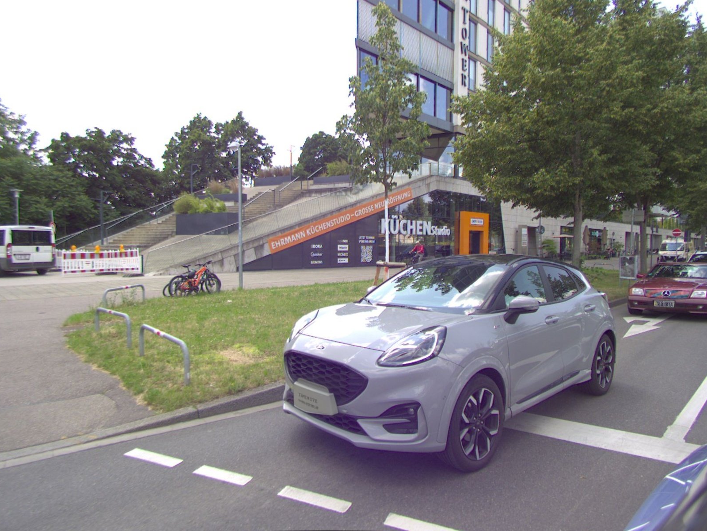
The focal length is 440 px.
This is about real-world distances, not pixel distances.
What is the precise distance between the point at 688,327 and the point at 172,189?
47258 mm

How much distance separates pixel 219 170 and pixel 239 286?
3546 cm

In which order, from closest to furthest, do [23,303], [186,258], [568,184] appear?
[23,303], [568,184], [186,258]

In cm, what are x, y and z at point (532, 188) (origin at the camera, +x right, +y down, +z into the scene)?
(604, -251, 1522)

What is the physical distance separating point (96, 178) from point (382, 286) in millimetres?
44080

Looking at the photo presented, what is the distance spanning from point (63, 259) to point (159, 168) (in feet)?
114

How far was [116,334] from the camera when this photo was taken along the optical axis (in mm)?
7008

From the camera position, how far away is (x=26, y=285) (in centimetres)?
1467

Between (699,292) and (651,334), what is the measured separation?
118 inches

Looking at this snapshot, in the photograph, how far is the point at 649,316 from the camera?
434 inches

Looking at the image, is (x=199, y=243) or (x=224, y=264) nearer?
(x=224, y=264)

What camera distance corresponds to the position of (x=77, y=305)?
10.5 metres

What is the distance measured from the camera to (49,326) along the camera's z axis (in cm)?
800

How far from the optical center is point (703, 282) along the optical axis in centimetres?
1066

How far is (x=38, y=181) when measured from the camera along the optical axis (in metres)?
37.3

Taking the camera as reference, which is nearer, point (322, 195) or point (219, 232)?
point (219, 232)

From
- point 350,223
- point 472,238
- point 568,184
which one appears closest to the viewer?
point 568,184

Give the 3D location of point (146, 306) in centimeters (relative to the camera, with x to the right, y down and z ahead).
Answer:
(-480, 92, 991)

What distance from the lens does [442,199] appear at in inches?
2107

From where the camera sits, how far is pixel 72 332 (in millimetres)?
7288

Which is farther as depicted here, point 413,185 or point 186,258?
point 413,185

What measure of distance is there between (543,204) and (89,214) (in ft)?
131

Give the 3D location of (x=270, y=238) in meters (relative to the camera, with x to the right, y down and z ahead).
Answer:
(-4.41, -1.35, 22.95)
